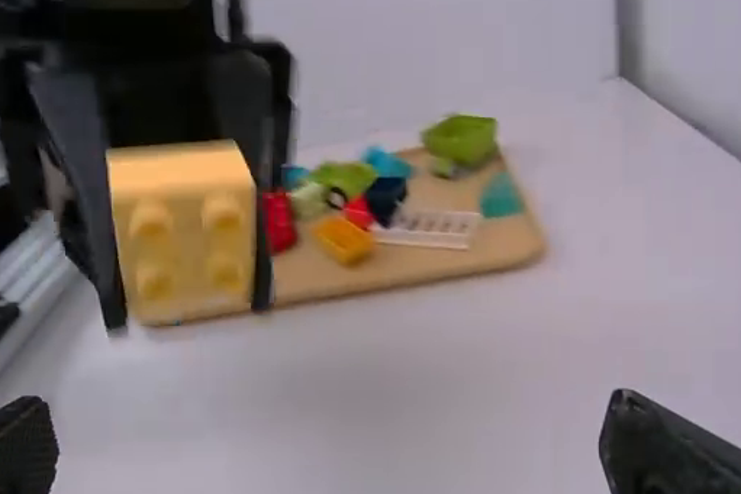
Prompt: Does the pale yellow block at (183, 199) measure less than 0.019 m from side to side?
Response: no

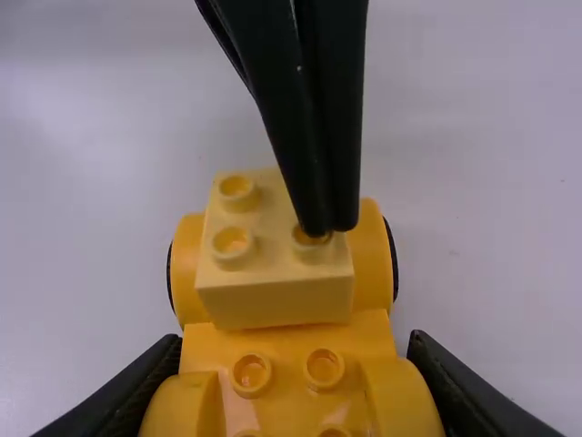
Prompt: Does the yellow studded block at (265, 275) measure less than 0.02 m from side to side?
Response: no

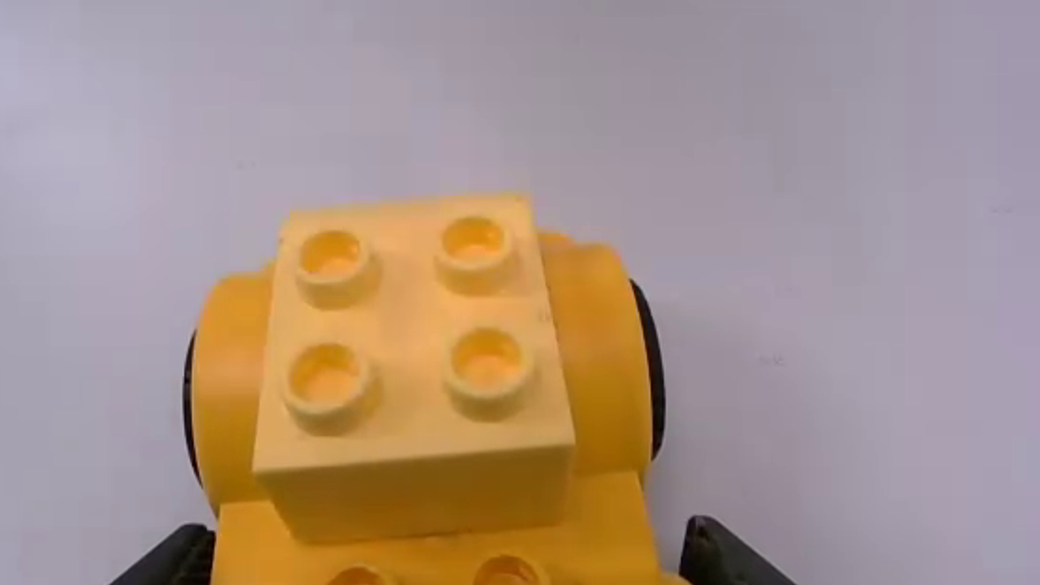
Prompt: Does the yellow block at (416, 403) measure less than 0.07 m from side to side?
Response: yes

